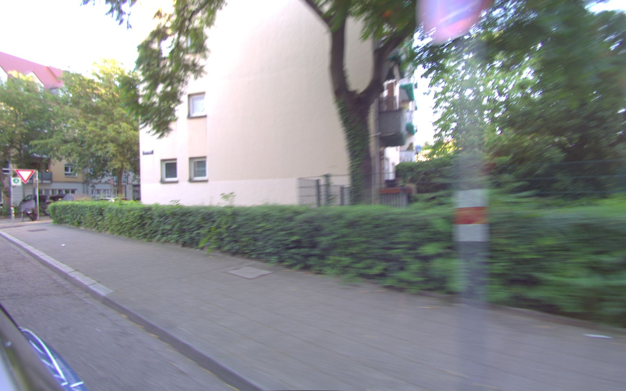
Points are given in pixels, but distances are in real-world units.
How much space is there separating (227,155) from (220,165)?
1.76 feet

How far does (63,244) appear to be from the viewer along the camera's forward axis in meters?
10.9

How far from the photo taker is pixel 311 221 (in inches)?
219

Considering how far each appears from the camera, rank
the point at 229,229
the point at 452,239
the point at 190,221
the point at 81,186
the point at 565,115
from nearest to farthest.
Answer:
the point at 452,239
the point at 229,229
the point at 190,221
the point at 565,115
the point at 81,186

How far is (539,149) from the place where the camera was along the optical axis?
13566 mm

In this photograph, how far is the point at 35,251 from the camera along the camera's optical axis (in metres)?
9.63

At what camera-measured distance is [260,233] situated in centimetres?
626

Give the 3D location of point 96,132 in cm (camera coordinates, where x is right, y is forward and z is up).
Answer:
(-1617, 2484, 459)

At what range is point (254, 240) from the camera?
6526 millimetres

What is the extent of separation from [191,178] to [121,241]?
175 inches

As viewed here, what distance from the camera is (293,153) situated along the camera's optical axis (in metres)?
12.8

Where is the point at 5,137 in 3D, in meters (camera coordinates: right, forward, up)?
(-24.15, 25.93, 4.39)

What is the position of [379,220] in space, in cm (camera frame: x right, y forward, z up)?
(105, 478, -37)

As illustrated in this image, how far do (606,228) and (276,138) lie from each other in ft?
35.9

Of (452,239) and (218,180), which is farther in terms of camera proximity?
(218,180)

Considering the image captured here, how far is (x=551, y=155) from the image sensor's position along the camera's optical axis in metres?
11.8

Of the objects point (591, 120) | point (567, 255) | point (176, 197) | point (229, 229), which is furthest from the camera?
point (176, 197)

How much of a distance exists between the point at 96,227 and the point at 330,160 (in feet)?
33.5

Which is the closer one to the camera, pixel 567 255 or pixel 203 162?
pixel 567 255

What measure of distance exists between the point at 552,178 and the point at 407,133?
21.8 feet

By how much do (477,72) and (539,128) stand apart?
13519mm

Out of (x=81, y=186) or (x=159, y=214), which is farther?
(x=81, y=186)

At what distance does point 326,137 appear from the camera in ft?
40.5
